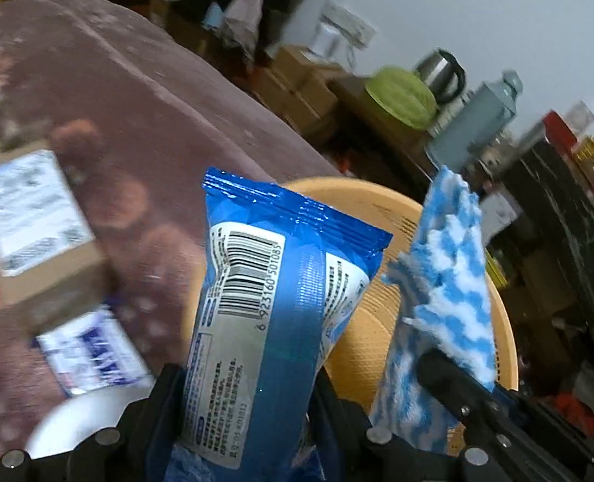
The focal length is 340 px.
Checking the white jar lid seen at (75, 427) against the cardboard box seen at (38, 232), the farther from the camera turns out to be the cardboard box.
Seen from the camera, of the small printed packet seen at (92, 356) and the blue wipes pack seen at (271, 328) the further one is the small printed packet.
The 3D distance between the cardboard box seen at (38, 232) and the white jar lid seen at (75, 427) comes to 17 cm.
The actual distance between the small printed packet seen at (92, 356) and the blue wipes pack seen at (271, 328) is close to 21 cm.
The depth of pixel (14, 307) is 17 cm.
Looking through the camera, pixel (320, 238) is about 11 cm away.
